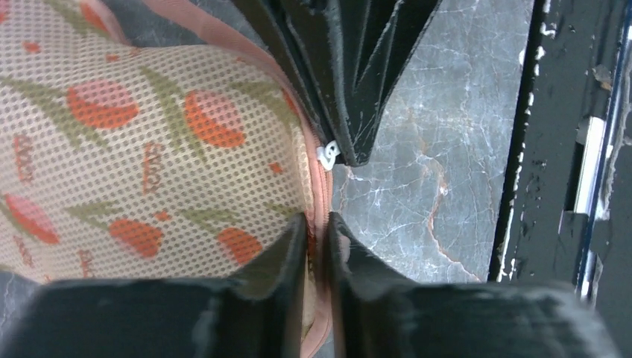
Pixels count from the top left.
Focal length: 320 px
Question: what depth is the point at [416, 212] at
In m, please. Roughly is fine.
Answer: Somewhere near 0.22 meters.

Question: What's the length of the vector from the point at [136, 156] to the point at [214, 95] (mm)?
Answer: They're about 42 millimeters apart.

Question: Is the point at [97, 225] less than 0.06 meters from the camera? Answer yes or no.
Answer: no

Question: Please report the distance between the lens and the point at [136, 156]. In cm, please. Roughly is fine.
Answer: Around 14 centimeters.

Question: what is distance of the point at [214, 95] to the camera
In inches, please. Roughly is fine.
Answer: Depth: 6 inches.

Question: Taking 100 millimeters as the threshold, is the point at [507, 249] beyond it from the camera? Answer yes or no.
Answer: yes

